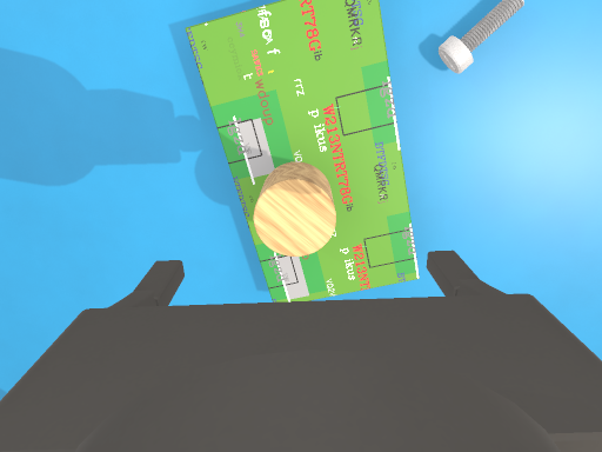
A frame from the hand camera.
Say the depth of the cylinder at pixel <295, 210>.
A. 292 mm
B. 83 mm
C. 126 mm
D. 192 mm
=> D
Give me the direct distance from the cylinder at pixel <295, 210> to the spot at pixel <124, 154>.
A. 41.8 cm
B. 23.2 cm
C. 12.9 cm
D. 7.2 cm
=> C
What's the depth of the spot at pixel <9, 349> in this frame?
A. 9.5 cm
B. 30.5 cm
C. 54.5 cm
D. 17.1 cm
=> B
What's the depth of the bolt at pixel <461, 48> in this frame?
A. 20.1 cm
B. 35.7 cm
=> A
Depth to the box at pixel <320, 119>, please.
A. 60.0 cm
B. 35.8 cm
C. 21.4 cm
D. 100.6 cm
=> C
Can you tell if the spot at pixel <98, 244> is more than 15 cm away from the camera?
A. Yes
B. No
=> A
